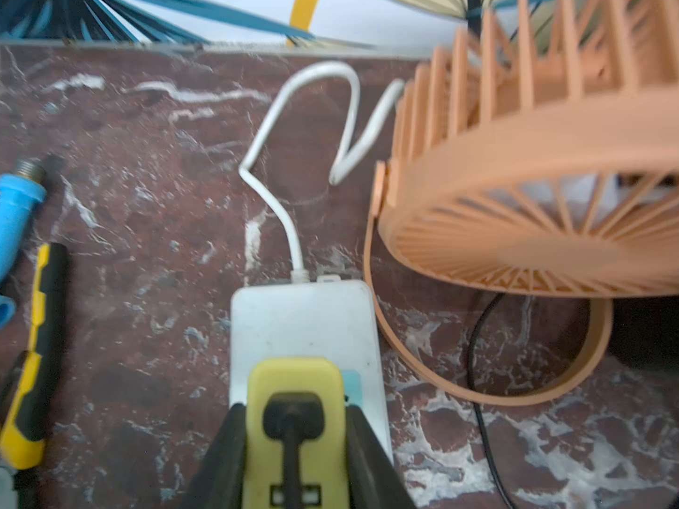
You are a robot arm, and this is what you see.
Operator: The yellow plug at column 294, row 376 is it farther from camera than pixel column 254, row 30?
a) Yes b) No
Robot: b
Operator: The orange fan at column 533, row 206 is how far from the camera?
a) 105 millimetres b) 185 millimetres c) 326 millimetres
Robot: a
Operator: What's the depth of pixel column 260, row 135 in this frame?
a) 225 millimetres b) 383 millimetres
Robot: a
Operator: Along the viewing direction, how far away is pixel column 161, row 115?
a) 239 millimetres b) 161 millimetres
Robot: a
